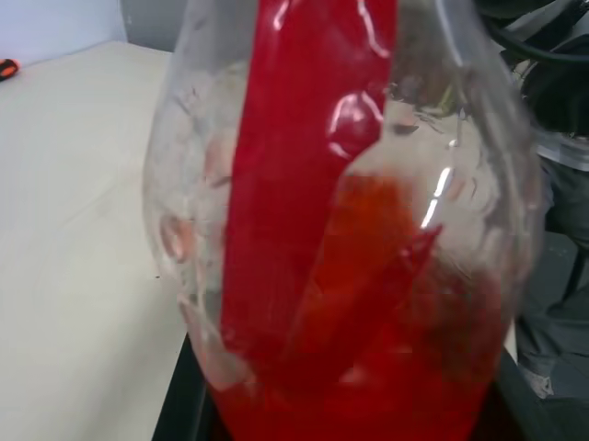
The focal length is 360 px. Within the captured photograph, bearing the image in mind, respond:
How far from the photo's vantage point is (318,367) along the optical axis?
0.082 m

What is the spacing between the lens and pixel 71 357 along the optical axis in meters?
0.239

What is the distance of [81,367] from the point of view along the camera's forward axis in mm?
236

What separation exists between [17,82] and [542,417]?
766 mm

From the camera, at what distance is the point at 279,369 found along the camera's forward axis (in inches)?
3.16

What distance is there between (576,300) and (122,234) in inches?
42.23

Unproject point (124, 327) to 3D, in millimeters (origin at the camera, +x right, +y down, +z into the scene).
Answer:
(-123, 77, 260)

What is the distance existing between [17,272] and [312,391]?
1.027ft

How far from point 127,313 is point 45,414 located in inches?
3.02

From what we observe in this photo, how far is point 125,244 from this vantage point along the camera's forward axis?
0.324 meters

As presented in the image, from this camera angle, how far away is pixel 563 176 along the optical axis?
0.889 m

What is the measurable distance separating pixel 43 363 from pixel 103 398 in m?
0.051

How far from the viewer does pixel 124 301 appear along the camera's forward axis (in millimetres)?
277

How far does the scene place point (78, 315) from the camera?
264 millimetres

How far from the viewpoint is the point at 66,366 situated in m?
0.235

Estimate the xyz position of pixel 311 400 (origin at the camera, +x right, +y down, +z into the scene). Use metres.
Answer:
(0.004, 0.039, 0.078)

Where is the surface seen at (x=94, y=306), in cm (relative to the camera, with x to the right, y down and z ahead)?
(-15.2, 6.4, 27.1)
